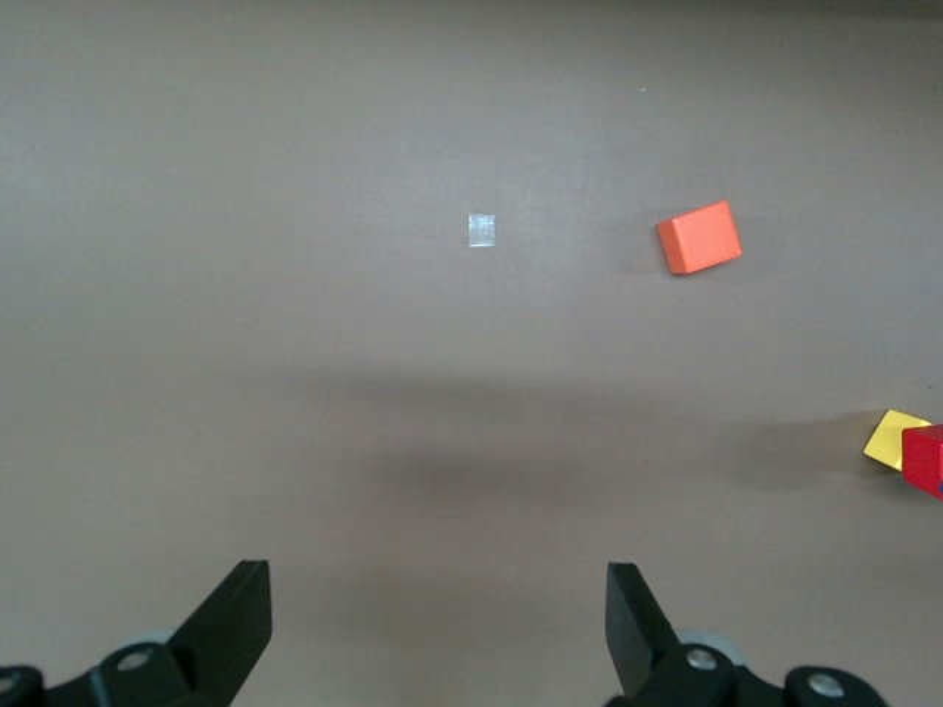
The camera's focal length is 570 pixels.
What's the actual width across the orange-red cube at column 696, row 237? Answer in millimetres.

63 millimetres

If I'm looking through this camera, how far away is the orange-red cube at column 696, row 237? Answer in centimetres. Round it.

48 centimetres

